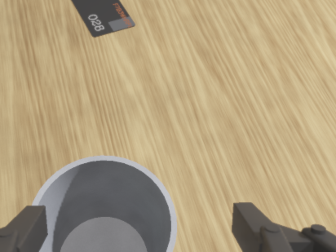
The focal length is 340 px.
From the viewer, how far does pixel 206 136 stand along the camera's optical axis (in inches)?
13.28

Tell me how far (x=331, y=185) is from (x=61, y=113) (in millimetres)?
267

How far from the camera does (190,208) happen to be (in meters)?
0.295

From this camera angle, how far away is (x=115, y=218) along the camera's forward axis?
10.80 inches

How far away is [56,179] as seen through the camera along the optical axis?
176 mm

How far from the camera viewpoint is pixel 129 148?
316mm

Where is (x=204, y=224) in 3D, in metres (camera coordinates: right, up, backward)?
(0.031, -0.085, -0.289)

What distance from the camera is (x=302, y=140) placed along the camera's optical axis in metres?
0.354

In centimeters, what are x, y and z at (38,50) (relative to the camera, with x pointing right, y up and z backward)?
(-13.9, 8.0, -36.1)

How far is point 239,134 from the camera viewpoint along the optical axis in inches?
13.58

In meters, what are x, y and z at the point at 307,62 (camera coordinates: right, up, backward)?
(0.163, 0.073, -0.417)

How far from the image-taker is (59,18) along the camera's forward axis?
391mm

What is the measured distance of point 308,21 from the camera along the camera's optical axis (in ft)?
1.502
